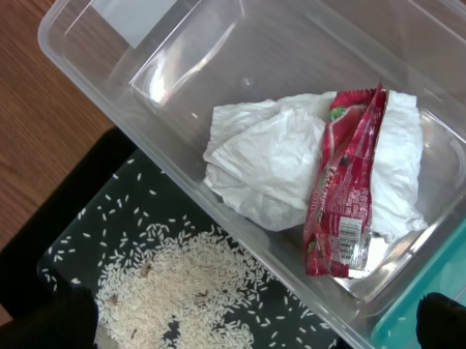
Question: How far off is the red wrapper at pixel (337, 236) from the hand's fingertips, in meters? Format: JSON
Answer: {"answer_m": 0.154}

